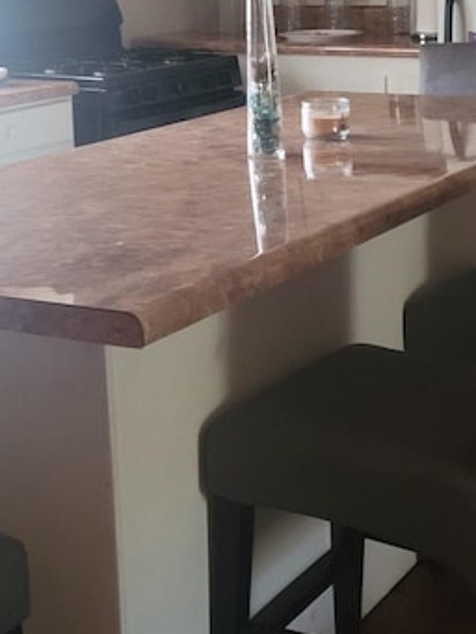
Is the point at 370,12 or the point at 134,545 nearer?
the point at 134,545

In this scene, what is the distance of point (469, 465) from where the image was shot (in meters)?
1.65

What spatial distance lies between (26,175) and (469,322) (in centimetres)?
89

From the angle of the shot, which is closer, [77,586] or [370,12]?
[77,586]

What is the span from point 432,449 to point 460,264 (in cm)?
102

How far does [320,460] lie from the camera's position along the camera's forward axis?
1743 millimetres

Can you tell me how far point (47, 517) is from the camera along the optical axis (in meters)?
1.76

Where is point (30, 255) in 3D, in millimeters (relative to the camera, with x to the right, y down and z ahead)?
(-256, -77, 1557)

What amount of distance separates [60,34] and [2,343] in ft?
9.40

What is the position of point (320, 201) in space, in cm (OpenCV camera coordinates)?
(12, -16, 178)

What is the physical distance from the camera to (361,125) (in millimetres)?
2497

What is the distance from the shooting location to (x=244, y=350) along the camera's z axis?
1972 mm

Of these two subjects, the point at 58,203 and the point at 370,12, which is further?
the point at 370,12

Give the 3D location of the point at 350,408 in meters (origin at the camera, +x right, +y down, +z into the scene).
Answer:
(0.16, 0.13, 1.84)

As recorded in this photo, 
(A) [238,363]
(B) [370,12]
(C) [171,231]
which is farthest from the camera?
(B) [370,12]

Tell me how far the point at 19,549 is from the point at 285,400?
1.61ft

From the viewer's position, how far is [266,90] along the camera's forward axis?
7.02 ft

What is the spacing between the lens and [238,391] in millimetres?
1968

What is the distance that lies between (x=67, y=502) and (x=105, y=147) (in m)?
0.82

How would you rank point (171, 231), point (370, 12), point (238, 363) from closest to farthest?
point (171, 231) → point (238, 363) → point (370, 12)

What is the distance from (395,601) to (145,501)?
2.90 feet

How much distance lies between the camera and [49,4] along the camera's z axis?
433 cm

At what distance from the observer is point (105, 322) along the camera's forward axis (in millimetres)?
1318
